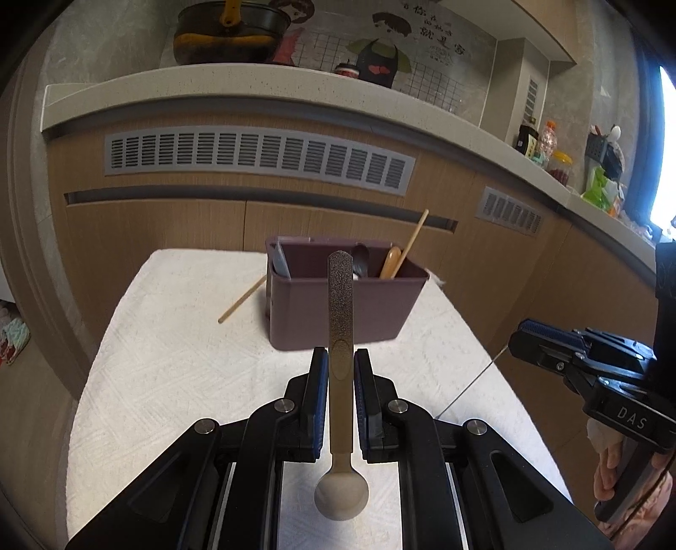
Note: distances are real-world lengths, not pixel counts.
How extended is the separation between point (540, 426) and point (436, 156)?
0.88 metres

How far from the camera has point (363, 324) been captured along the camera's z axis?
310 millimetres

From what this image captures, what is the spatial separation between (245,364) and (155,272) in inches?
9.14

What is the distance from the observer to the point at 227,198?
16.30 inches

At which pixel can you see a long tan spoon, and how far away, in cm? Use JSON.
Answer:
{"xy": [340, 381], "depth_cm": 9.9}

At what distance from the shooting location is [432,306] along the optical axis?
445 millimetres

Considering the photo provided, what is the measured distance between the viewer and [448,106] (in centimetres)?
84.1

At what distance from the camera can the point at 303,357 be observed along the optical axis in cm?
29.5

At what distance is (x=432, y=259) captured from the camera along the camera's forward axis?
57.1 centimetres

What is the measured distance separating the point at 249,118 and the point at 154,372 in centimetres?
38.3

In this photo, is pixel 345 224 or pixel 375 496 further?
pixel 345 224

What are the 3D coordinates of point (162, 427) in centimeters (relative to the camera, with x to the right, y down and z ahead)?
(-16.4, 13.1, 17.4)

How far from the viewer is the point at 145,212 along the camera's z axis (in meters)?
0.37

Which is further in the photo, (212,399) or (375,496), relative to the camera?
(212,399)

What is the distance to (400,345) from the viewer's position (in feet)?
1.14

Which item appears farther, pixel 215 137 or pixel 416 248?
pixel 416 248

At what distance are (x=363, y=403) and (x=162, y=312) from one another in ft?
1.05

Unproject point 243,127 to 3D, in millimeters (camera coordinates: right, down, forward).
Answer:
(-153, -254, 341)
